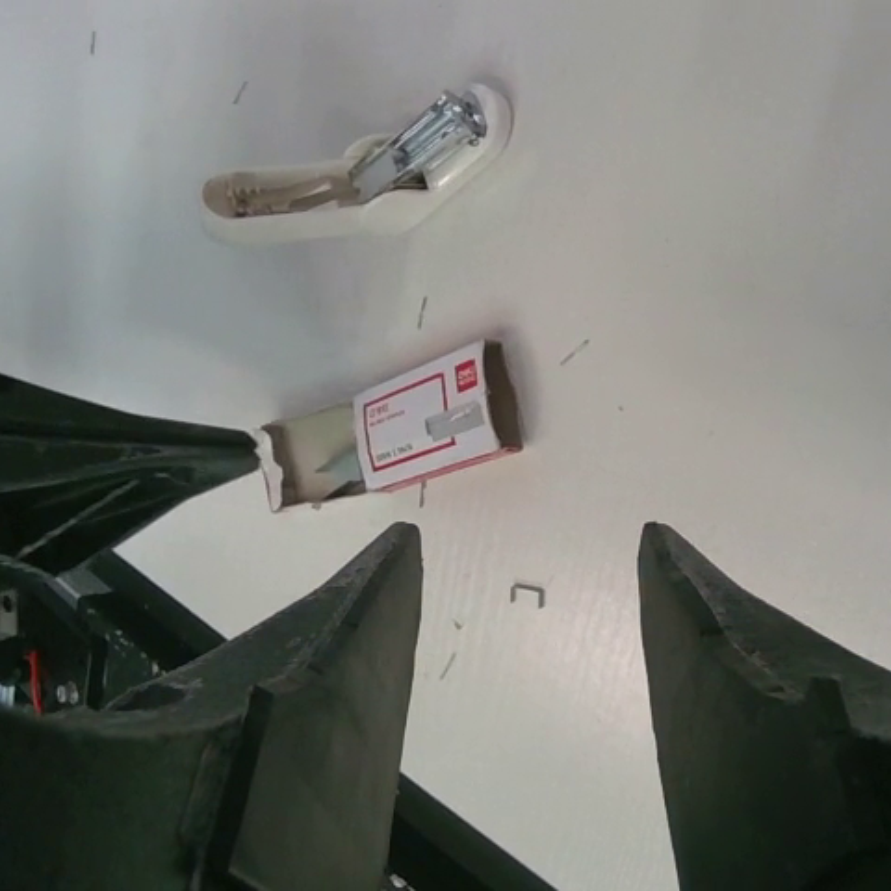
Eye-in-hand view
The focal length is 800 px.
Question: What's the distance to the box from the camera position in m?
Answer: 0.279m

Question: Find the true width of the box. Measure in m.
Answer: 0.040m

